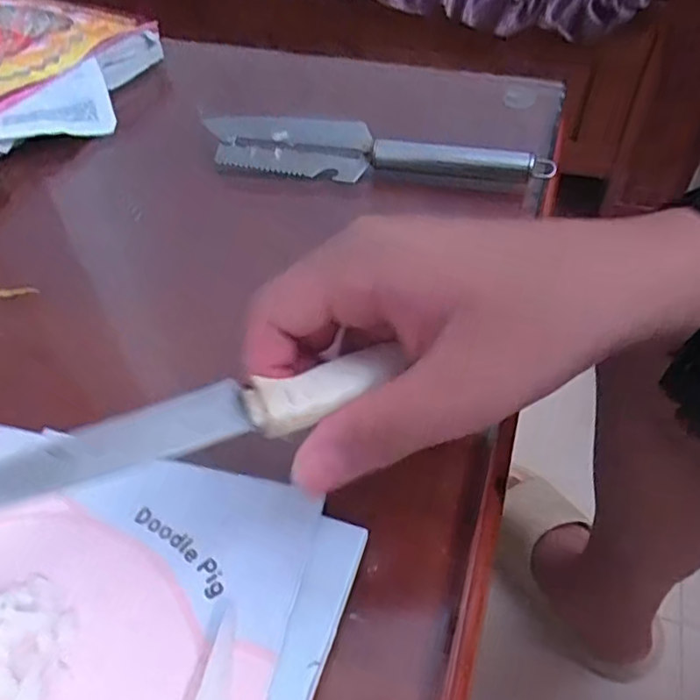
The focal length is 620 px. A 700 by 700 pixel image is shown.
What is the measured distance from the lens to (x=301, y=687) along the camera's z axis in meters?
0.192

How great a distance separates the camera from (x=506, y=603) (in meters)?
0.712

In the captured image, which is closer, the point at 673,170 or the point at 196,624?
the point at 196,624

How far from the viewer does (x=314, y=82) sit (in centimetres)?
52.7

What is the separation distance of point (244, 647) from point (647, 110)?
1.042 meters

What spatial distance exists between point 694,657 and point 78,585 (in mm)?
704

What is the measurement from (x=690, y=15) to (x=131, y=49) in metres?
0.636

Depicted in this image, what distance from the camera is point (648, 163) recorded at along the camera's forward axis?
1.145 metres

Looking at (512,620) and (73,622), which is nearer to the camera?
(73,622)

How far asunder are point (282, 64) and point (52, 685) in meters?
0.450

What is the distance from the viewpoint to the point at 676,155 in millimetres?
1133

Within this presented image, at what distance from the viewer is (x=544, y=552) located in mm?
692

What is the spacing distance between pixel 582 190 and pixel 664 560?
1.978ft

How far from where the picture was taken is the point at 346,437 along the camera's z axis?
0.176 m

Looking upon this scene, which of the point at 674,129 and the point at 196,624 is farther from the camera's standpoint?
the point at 674,129

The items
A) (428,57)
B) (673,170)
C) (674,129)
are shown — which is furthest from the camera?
(673,170)

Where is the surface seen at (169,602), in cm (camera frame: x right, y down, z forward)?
(-6.0, 8.4, 20.7)

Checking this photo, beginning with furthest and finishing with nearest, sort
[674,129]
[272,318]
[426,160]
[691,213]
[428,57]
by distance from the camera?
[674,129] → [428,57] → [426,160] → [691,213] → [272,318]

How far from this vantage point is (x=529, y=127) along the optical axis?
1.571 ft

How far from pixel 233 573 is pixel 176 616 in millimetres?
22

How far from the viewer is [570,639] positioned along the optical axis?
68.4 cm

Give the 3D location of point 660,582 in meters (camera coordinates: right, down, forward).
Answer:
(0.325, 0.243, 0.648)

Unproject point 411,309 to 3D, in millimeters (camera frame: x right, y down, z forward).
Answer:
(18, -12, 180)
